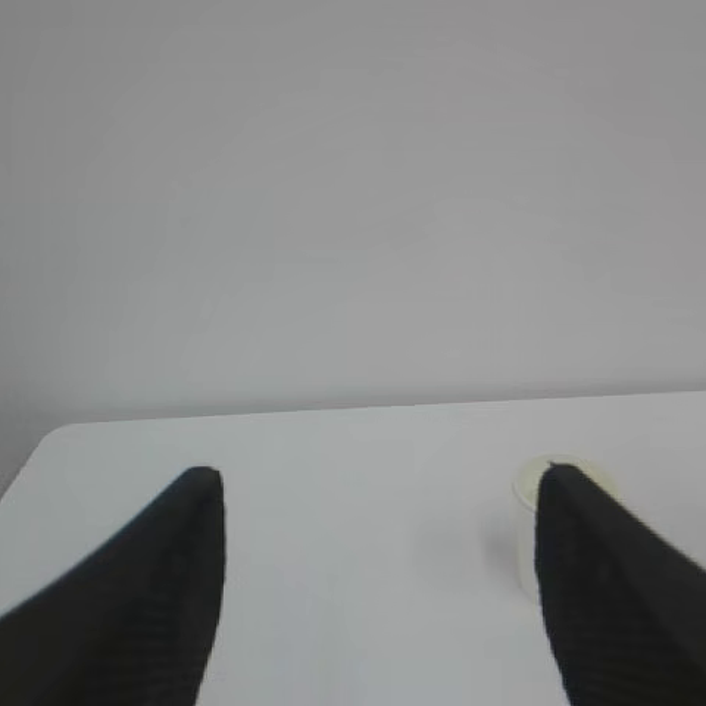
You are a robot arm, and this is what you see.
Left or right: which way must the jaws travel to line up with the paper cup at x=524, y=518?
Right.
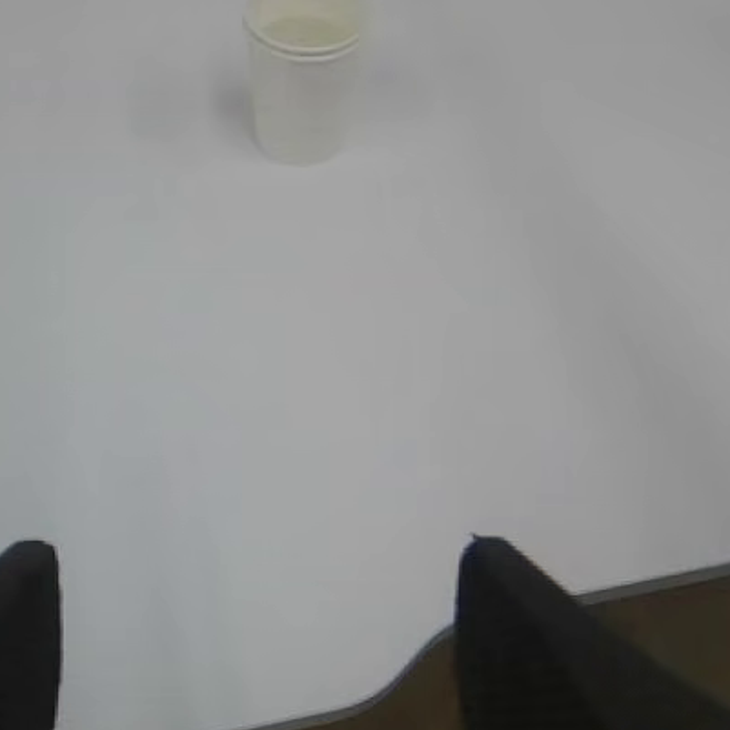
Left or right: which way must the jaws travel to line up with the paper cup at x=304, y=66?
Right.
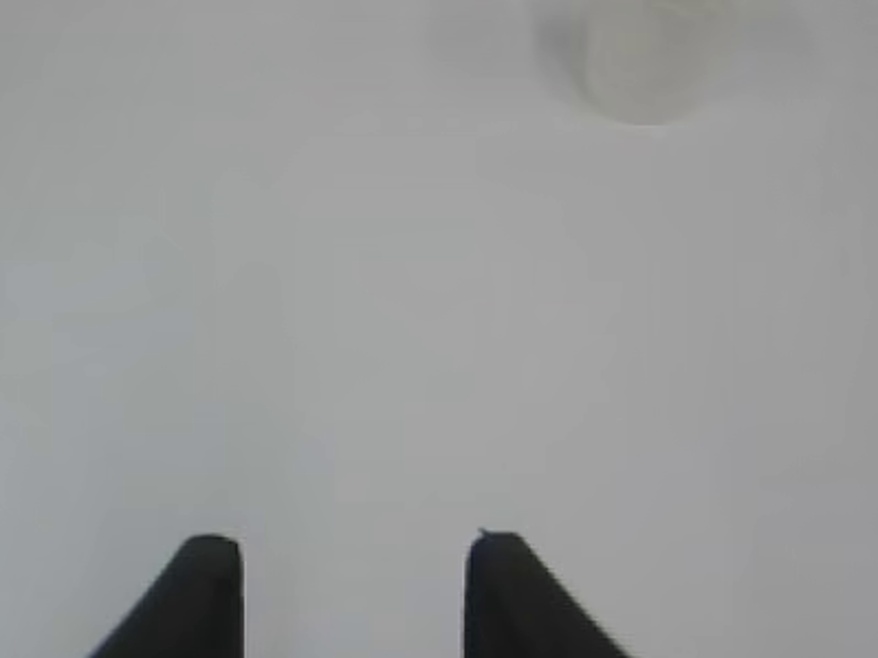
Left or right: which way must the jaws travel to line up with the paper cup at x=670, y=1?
Right.
